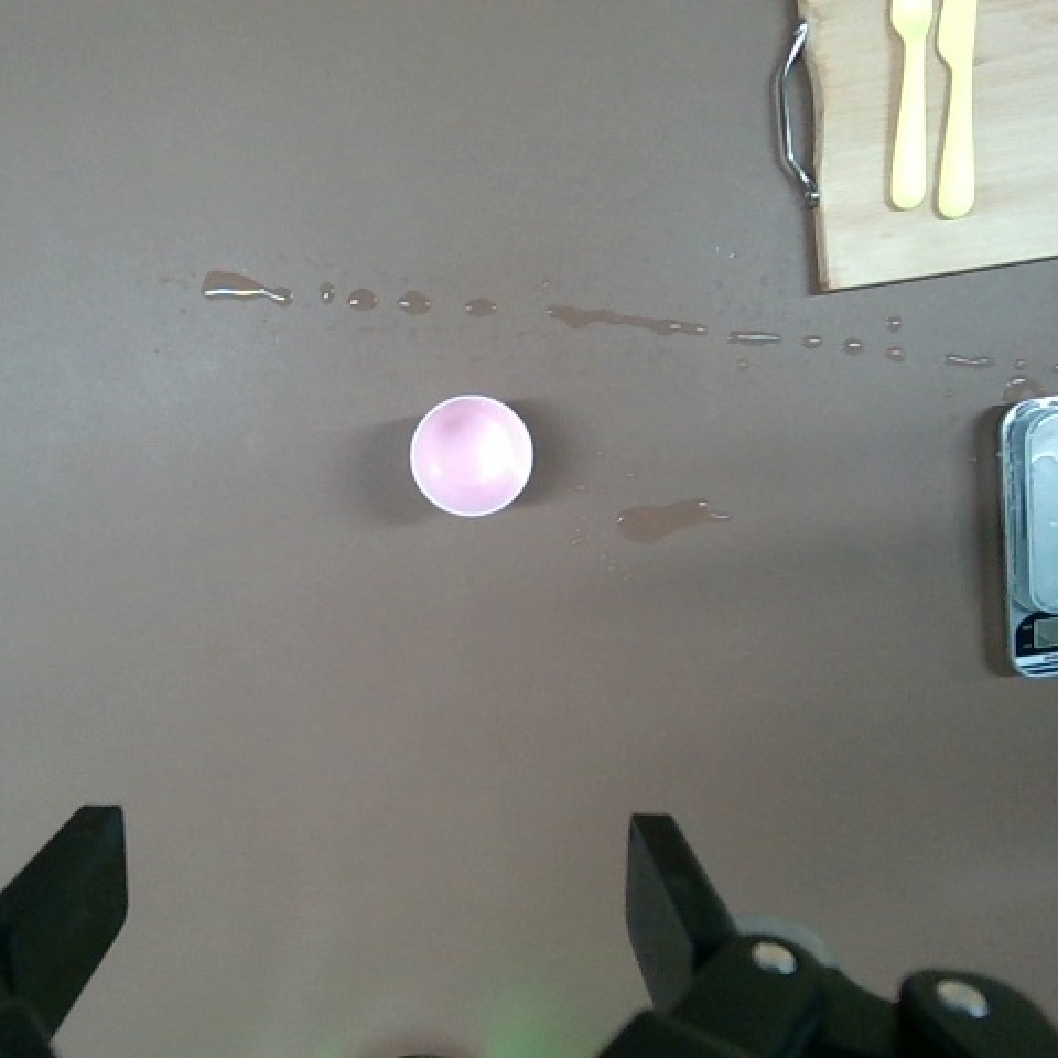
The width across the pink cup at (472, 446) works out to 8.1 centimetres.
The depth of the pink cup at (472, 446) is 60.1 centimetres.
